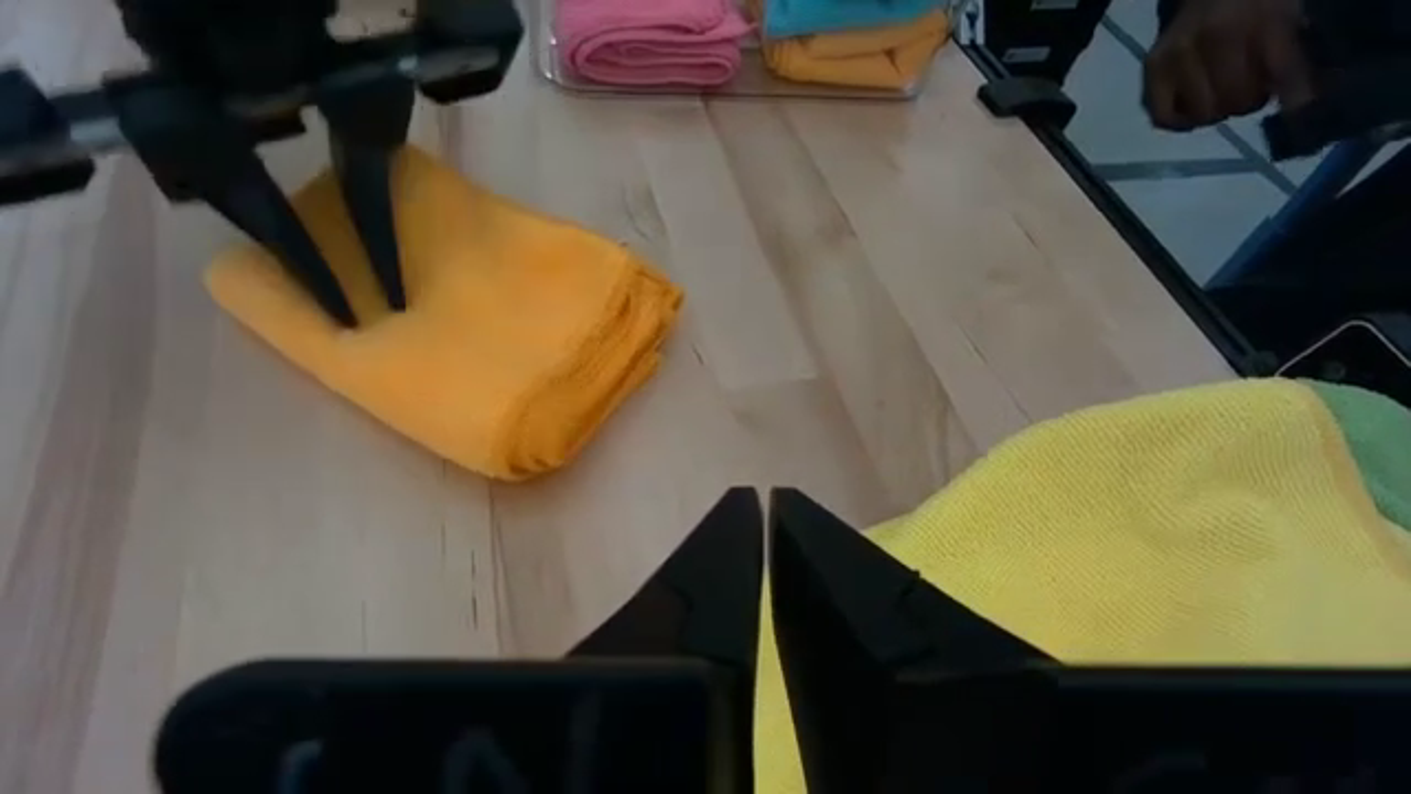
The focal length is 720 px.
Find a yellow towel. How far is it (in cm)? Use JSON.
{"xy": [497, 371], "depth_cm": 24.6}
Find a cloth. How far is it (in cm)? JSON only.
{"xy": [865, 58], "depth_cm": 39.9}
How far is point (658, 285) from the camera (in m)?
0.28
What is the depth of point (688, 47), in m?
0.38
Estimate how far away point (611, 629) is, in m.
0.06
